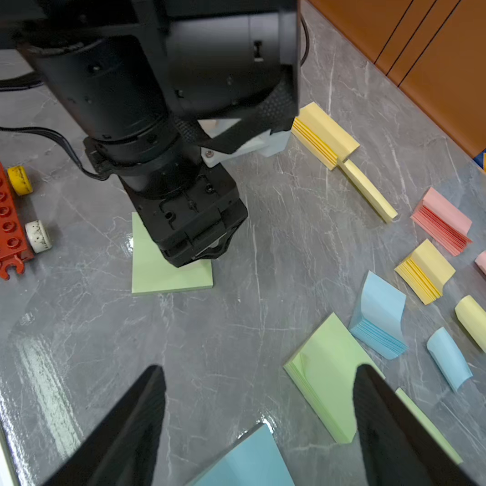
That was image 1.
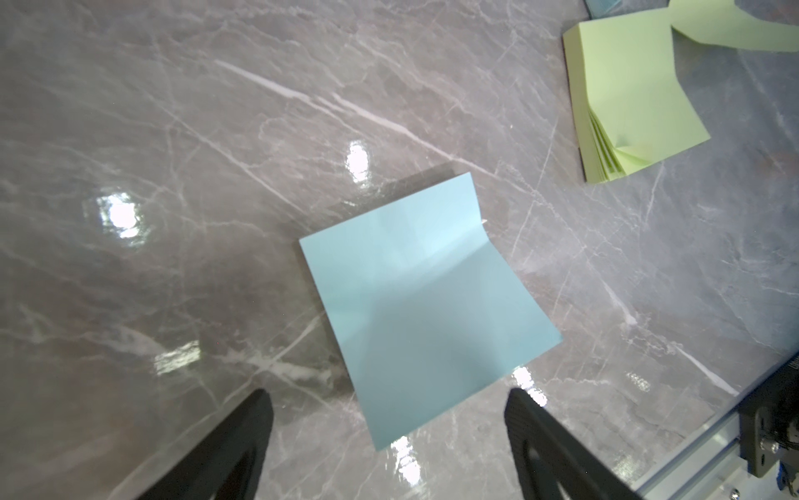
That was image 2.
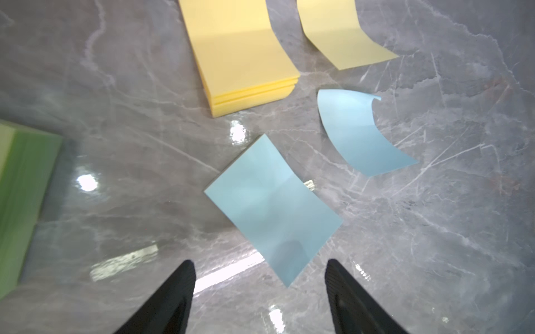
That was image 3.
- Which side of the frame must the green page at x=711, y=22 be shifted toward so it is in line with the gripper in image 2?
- Left
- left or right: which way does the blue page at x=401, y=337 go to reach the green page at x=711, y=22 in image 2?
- Right
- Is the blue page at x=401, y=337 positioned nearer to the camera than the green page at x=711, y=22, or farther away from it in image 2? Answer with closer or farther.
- Closer
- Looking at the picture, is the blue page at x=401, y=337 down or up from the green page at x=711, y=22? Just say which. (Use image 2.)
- Down
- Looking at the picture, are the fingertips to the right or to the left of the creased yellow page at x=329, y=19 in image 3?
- Left
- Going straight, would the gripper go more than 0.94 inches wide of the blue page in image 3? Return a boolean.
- False
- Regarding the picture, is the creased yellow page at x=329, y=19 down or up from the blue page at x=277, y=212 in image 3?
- Up
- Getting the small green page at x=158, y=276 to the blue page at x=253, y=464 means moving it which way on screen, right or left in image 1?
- Right
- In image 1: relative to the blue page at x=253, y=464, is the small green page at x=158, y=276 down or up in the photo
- Up
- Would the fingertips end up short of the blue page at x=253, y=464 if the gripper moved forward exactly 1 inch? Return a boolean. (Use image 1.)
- True
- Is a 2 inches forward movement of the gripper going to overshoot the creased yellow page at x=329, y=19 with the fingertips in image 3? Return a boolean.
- False
